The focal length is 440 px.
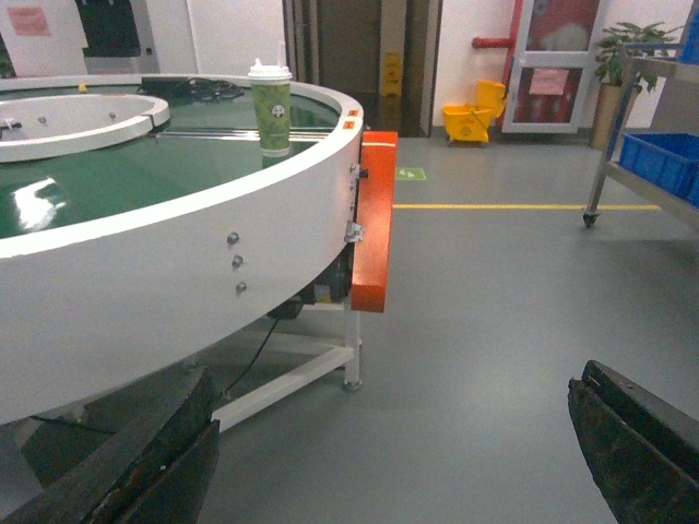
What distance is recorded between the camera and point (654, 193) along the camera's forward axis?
2.015 meters

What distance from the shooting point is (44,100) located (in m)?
1.399

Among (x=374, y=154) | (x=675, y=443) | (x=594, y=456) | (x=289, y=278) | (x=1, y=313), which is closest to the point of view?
(x=675, y=443)

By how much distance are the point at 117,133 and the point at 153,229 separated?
62.8cm

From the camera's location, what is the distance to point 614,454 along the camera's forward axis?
87 millimetres

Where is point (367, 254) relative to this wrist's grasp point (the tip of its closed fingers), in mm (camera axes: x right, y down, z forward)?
(9, -65, 965)

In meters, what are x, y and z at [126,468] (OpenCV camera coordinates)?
(-0.037, 0.031, 0.069)

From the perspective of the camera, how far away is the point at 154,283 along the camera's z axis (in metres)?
0.619

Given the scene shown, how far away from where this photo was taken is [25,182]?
849mm

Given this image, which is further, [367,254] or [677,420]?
[367,254]

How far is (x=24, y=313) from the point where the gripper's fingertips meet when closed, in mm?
599

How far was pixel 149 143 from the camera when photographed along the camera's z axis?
3.531 ft

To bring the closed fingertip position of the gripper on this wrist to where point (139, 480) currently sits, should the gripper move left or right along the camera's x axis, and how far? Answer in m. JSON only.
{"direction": "left", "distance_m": 0.046}

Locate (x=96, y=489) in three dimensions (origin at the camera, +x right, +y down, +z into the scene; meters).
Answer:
(-0.039, 0.032, 0.065)

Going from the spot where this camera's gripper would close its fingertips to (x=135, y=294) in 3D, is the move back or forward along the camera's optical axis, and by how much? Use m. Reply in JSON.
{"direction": "forward", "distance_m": 0.505}

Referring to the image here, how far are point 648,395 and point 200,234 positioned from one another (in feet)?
2.086

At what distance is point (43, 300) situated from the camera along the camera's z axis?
53.7 cm

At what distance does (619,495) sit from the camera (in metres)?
0.109

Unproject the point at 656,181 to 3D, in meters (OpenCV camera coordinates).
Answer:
(1.381, -0.424, 2.045)

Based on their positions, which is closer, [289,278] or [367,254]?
[289,278]

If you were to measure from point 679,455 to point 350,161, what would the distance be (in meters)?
0.951

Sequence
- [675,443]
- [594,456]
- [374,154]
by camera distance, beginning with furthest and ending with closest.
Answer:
[374,154], [594,456], [675,443]

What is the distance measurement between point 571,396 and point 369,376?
1.418m

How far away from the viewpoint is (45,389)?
1.910 ft

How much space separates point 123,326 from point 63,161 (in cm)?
57.4

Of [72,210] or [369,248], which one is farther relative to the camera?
[369,248]

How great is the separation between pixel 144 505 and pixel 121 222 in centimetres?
58.9
